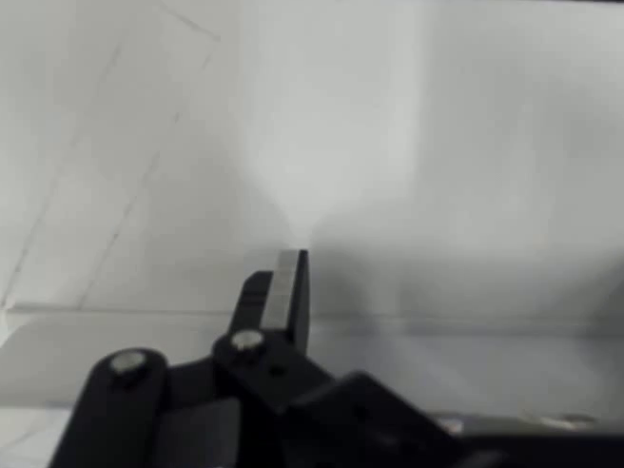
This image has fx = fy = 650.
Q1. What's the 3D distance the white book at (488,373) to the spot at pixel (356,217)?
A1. Approx. 4.9 cm

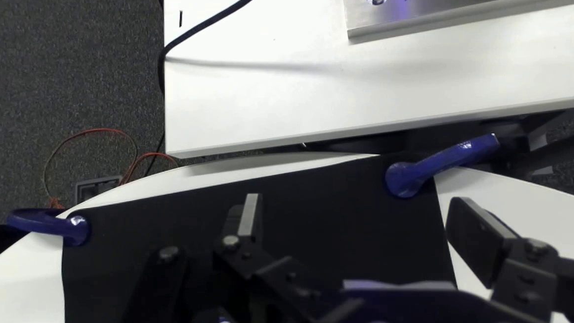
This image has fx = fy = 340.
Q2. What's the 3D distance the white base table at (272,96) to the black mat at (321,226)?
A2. Approx. 12.1 cm

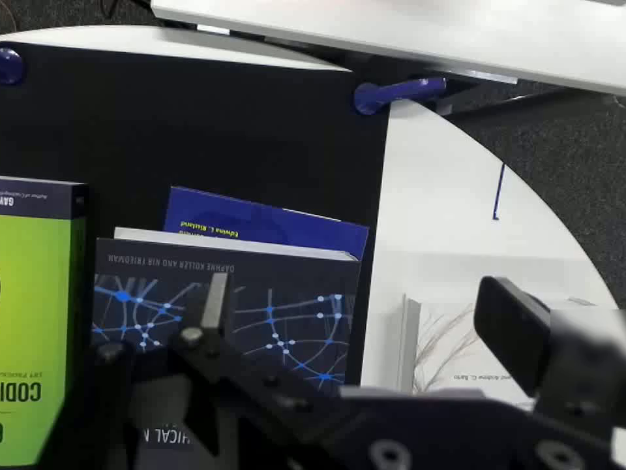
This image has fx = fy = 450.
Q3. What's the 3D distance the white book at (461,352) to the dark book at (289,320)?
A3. Approx. 19.1 cm

